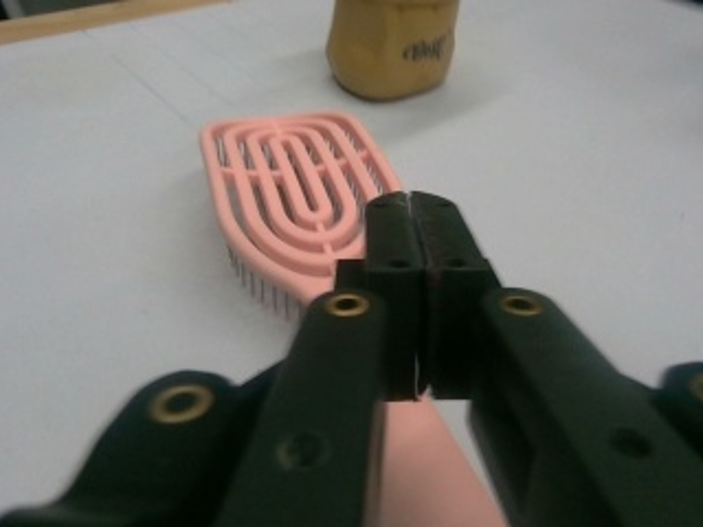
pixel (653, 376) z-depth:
17.6 cm.
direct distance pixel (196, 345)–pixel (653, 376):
17.4 cm.
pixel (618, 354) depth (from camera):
18.2 cm.
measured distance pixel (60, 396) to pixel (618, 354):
20.3 cm.
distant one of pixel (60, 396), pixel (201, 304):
Pixel (201, 304).
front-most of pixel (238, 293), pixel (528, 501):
Pixel (528, 501).
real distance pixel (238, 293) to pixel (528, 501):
15.2 cm.
